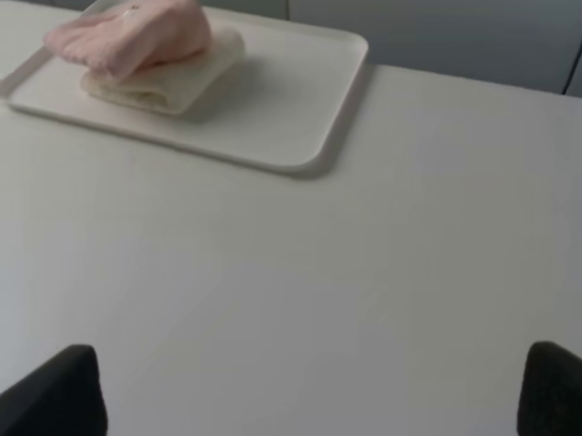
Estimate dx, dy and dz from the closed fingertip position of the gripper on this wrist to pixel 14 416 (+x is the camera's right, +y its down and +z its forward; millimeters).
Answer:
(-49, 0, -32)

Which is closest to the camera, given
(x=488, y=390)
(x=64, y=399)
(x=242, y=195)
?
(x=64, y=399)

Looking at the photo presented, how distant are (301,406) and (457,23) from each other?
0.517 metres

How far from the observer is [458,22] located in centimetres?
67.4

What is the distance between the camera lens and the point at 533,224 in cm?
48.3

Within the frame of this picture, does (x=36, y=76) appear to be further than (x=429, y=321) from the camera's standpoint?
Yes

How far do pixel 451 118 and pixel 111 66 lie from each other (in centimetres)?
34.3

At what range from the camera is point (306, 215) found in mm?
487

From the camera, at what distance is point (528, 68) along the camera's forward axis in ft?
2.256

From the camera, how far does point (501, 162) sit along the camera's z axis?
0.534 metres

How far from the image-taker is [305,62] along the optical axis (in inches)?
25.34

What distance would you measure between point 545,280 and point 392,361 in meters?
0.151

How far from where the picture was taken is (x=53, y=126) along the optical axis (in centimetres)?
56.8

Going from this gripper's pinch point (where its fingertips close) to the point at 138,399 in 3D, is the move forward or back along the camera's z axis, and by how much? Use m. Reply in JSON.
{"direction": "forward", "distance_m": 0.257}

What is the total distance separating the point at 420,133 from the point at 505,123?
0.293 feet

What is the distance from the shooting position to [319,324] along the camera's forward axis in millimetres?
412

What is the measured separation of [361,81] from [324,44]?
0.084m

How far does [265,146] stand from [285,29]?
0.709 ft

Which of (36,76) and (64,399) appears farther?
(36,76)

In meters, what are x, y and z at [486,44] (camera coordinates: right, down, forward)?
(0.241, -0.221, 0.682)

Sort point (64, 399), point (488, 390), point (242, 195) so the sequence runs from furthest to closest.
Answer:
1. point (242, 195)
2. point (488, 390)
3. point (64, 399)

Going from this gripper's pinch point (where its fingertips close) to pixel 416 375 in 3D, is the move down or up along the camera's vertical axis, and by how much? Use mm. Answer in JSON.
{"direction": "down", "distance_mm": 76}

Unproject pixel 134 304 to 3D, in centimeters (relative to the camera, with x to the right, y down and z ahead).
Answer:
(-12.1, 6.3, 42.7)

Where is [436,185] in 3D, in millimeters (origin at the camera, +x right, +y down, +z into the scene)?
(136, -35, 513)

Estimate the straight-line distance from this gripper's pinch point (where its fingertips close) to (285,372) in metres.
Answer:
0.276

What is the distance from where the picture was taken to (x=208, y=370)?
0.390 m

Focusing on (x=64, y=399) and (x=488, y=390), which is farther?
(x=488, y=390)
